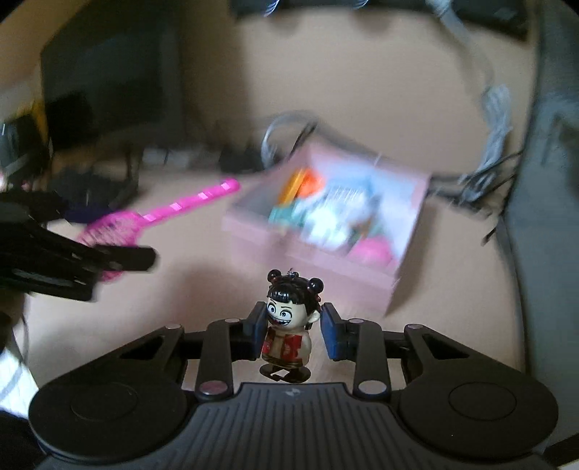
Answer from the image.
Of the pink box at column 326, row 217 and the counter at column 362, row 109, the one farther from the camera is the counter.
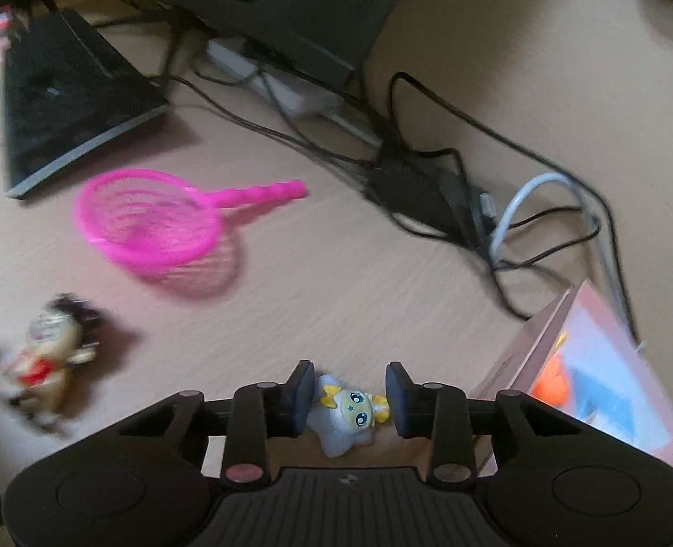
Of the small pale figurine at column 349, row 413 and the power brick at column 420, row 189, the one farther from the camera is the power brick.
